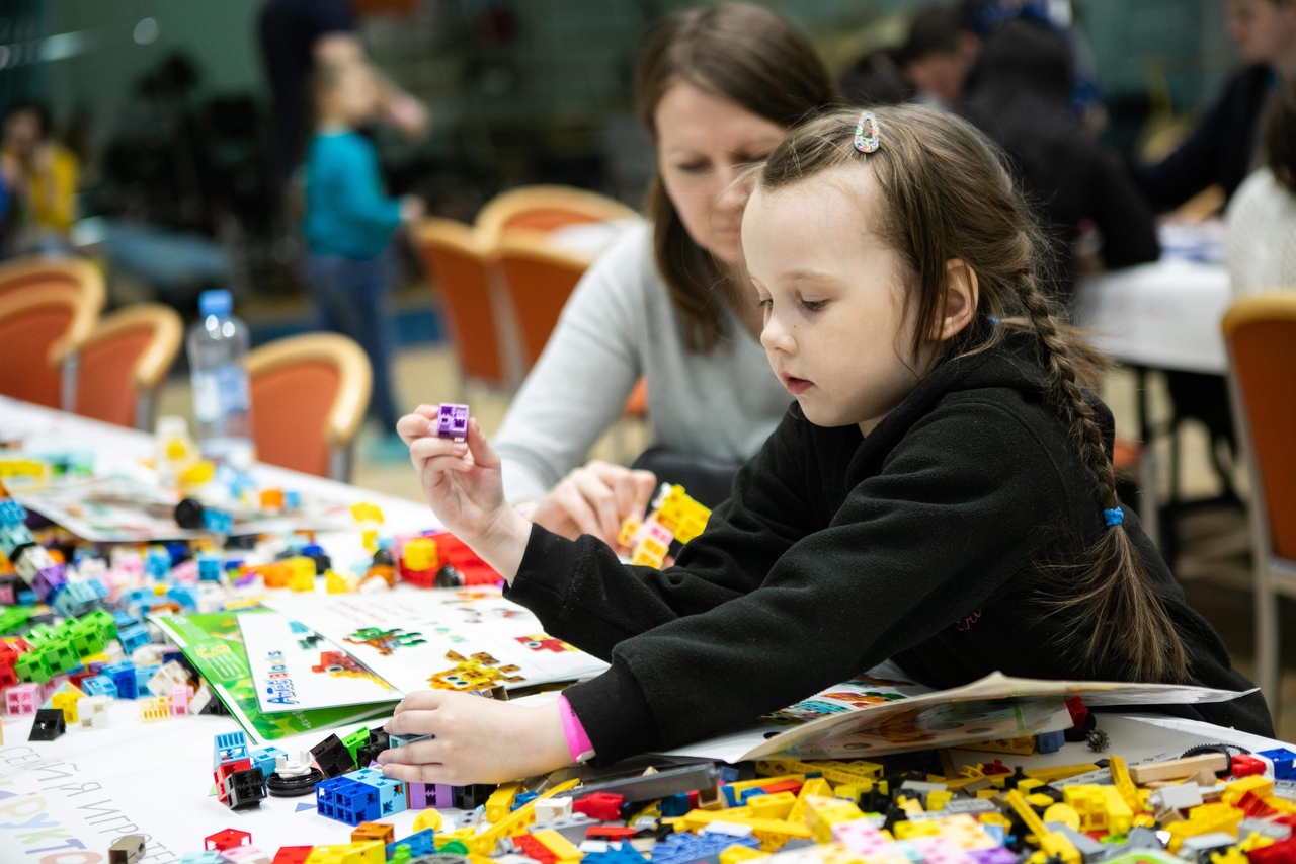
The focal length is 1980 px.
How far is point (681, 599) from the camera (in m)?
1.361
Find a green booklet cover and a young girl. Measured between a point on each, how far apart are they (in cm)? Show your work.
Green booklet cover: pixel (237, 680), depth: about 135.1 cm
Young girl: pixel (846, 489), depth: about 135.7 cm
Offset in the image plane: about 43.5 cm
Depth offset = 135.7 - 135.1 = 0.6 cm
Straight-line distance = sqrt(offset in the image plane^2 + depth offset^2) = sqrt(43.5^2 + 0.6^2) = 43.5 cm
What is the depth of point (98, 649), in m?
1.437
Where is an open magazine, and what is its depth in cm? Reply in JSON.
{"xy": [926, 715], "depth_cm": 124.5}
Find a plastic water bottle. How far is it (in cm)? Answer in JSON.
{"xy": [221, 383], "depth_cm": 216.7}
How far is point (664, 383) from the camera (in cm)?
194.2
